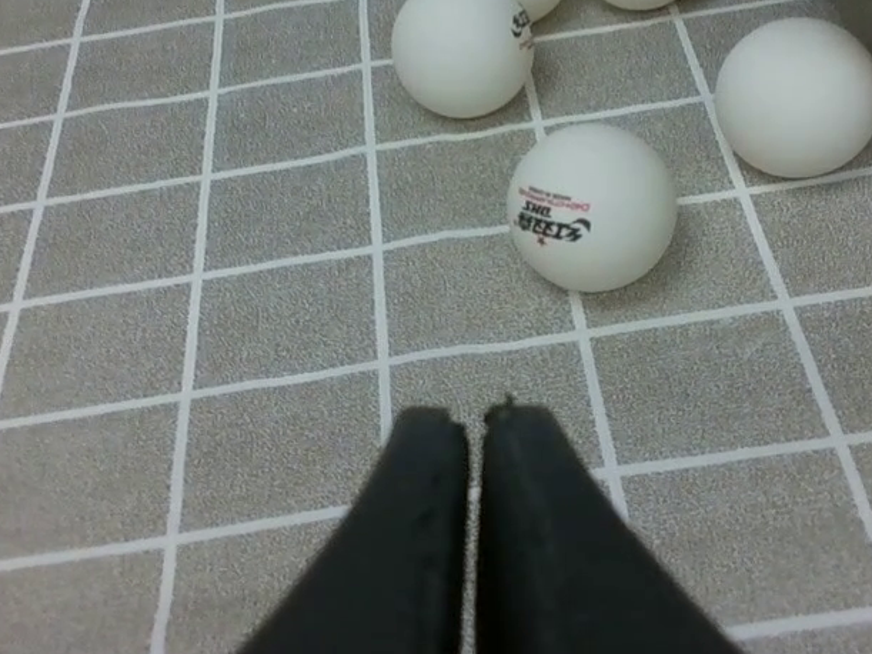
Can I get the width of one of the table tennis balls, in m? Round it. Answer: 0.04 metres
